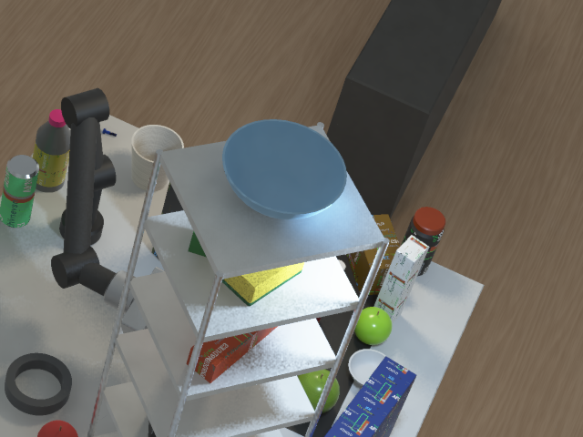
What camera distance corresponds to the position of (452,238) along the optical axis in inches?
166.81

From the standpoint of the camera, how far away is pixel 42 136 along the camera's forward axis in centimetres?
318.2

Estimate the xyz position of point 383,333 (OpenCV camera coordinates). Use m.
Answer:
(0.153, 0.193, 3.161)

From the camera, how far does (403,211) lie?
13.968ft

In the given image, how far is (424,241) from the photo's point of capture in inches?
127.77

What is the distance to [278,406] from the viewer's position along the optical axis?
272.5cm

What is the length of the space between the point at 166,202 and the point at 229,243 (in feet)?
2.49

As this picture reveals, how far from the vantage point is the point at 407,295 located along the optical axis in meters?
3.21

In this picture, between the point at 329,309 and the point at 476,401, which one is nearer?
the point at 329,309

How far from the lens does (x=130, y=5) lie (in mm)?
4506

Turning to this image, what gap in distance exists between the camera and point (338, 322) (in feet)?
10.54

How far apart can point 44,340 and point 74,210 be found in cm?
22.1

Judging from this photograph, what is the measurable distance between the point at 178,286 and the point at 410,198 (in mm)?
1856

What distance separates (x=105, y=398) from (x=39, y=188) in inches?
21.78

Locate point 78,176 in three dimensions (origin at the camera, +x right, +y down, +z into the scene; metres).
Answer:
(-0.340, -0.068, 3.023)

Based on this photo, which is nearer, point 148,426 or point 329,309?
point 329,309

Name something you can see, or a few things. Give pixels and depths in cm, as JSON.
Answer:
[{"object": "bottle", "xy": [52, 152], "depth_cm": 318.8}]
